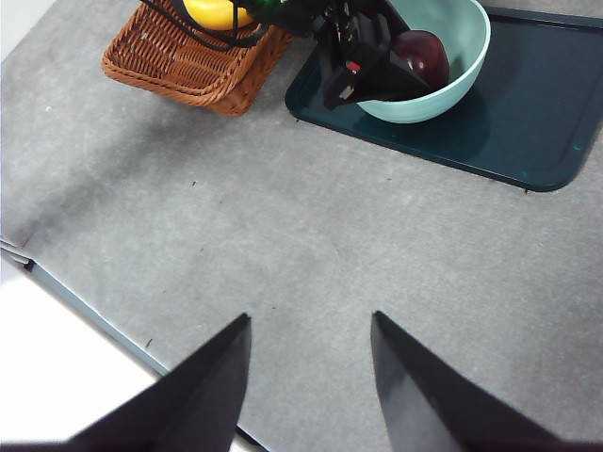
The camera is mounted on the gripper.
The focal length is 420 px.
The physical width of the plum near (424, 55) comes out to 0.033 meters.
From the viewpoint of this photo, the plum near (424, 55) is 0.322 meters away.
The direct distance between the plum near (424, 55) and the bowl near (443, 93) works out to 0.038 meters.
